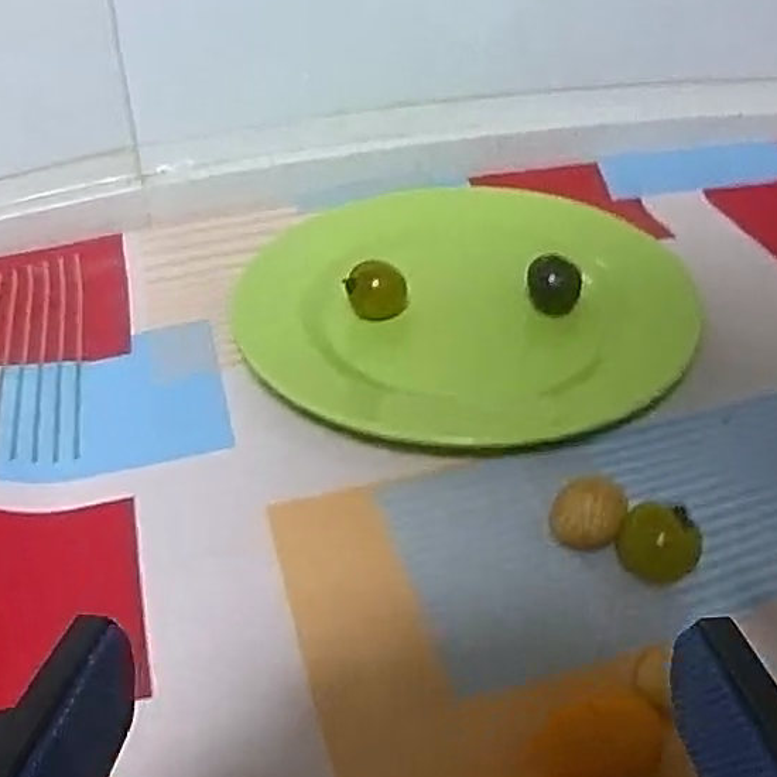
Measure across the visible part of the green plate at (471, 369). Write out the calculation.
Physical span ≈ 21.5 cm
Edges: (232, 318), (701, 318)
Span in the image = 701 - 232 = 469 px
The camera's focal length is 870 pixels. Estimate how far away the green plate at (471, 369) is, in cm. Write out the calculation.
Distance = focal length × physical span / span in the image = 870 × 21.5 / 469 = 39.9 cm
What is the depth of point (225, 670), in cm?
26.4
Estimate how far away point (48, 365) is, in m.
0.394
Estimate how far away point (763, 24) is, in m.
0.515
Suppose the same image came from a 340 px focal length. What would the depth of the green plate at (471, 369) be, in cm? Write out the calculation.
Distance = focal length × physical span / span in the image = 340 × 21.5 / 469 = 15.6 cm
